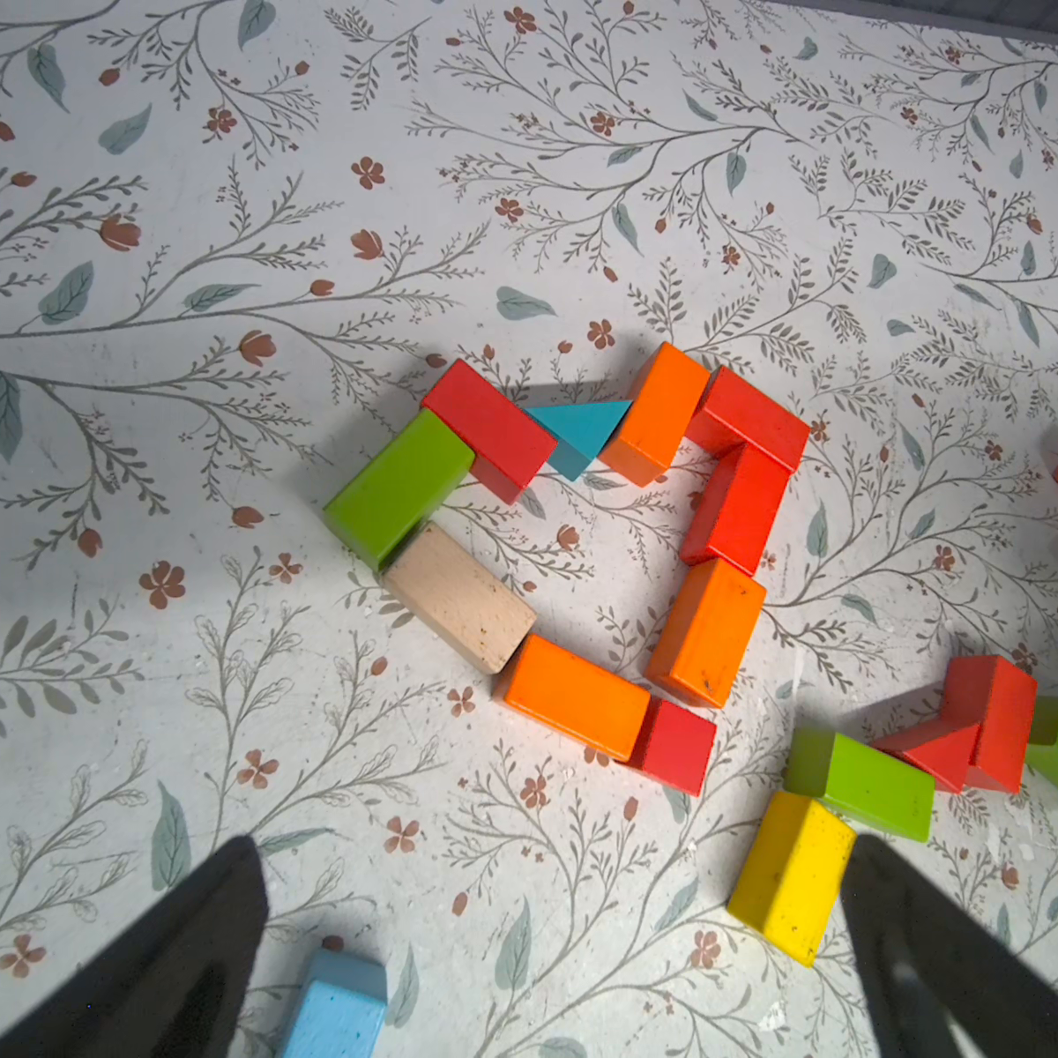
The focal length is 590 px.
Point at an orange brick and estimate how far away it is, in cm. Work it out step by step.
Position in the image: (718, 604)
Opposite edges: (680, 698), (736, 568)
Size in pixels = √((736 − 680)² + (698 − 568)²) = 142 px
Actual size ≈ 6.3 cm
Depth = focal length × actual size / size in pixels = 590 × 6.3 / 142 = 26.2 cm
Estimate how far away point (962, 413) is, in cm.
39.1
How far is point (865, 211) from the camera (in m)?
0.41
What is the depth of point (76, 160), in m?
0.27
